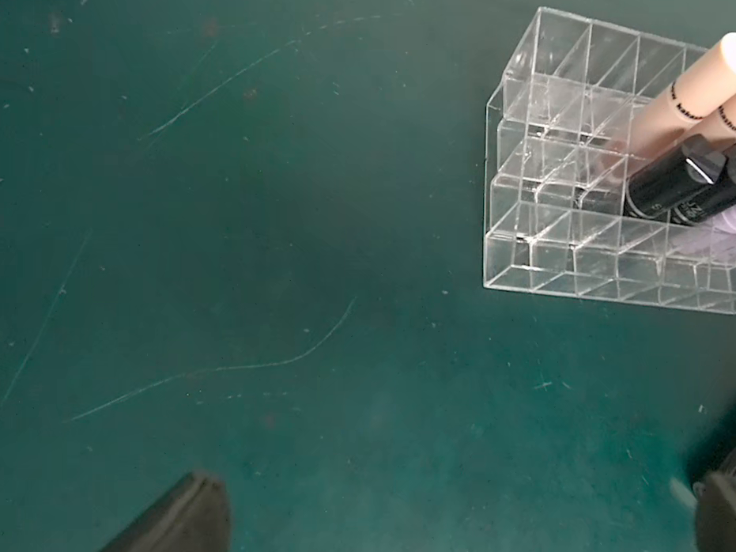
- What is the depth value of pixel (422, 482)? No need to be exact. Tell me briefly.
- Pixel (422, 482) sits about 23 centimeters away.
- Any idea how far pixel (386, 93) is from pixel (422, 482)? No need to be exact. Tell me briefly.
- approx 17 centimeters
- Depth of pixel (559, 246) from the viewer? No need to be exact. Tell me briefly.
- 25 centimeters.
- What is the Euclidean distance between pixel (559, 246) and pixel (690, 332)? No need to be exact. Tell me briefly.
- Roughly 8 centimeters.
